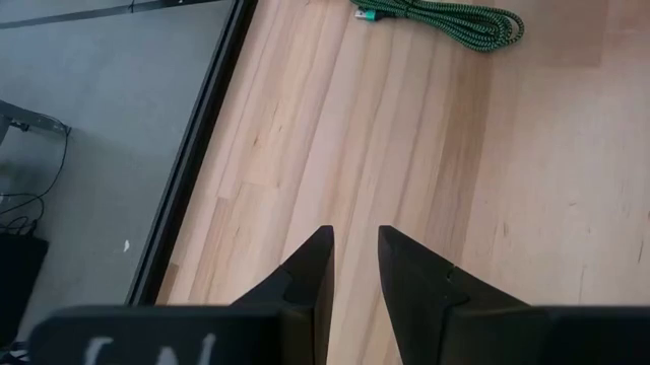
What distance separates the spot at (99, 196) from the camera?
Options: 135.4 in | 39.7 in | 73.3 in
73.3 in
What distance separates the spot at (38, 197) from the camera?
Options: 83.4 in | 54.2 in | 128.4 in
83.4 in
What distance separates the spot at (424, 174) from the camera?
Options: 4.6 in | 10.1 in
10.1 in
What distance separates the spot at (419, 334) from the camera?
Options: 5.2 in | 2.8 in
2.8 in
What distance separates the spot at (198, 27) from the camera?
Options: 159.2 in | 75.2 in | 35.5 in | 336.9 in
75.2 in
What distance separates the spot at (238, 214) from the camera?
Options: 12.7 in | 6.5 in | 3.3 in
12.7 in
